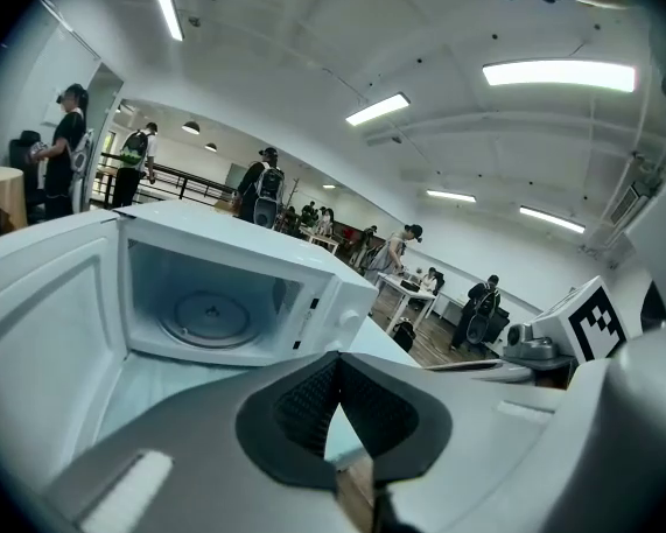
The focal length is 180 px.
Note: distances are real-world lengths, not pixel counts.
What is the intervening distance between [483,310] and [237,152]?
237.69 inches

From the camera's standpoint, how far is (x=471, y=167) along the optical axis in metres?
2.692

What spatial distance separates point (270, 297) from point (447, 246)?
527.1cm

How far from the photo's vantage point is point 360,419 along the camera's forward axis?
0.249ft

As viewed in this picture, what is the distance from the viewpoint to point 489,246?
3544 millimetres

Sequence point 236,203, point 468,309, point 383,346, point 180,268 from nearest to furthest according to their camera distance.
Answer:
point 180,268
point 383,346
point 236,203
point 468,309

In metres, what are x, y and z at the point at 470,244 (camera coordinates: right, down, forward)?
(3.664, -0.602, 3.929)

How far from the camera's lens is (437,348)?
8.269 ft

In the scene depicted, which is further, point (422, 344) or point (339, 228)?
point (339, 228)

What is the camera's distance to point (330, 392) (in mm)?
91

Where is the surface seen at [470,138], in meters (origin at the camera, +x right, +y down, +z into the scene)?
(2.282, -2.172, 2.073)

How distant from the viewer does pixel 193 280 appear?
1.270ft

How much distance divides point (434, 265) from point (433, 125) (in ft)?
11.768

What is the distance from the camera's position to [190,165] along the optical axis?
3169 mm

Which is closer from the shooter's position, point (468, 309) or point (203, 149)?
point (468, 309)

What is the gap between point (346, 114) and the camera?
9.900 ft

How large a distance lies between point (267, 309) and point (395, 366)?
406 mm
